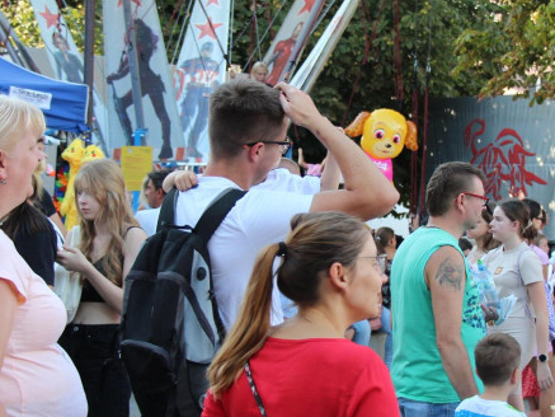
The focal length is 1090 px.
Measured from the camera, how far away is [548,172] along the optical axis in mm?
20009

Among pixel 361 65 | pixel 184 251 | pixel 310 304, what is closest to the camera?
pixel 310 304

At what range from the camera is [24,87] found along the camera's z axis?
10.6m

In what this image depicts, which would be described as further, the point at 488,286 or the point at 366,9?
the point at 366,9

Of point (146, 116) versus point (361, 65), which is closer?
point (146, 116)

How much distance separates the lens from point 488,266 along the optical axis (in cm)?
737

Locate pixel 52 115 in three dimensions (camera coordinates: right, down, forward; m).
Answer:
(-2.22, -0.92, 10.96)

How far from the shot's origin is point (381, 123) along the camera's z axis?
11997mm

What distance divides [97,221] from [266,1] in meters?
16.5

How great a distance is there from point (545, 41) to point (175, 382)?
12.4 meters

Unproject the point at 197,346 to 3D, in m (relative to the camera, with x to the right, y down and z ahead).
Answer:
(-0.24, 0.41, 3.25)

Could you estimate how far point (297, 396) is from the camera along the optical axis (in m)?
2.34

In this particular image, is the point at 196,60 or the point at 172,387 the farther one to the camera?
the point at 196,60

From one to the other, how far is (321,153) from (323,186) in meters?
20.7

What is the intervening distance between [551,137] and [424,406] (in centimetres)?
1627

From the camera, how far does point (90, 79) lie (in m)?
12.6

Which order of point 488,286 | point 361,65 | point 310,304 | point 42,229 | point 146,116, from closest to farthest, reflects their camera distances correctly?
1. point 310,304
2. point 42,229
3. point 488,286
4. point 146,116
5. point 361,65

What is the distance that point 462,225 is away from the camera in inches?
185

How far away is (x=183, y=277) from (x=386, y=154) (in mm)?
8897

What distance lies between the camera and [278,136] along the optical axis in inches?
134

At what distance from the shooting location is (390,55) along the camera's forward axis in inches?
854

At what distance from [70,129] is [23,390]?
8648 mm

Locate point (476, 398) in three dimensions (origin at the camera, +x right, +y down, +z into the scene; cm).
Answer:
(81, 77, 434)
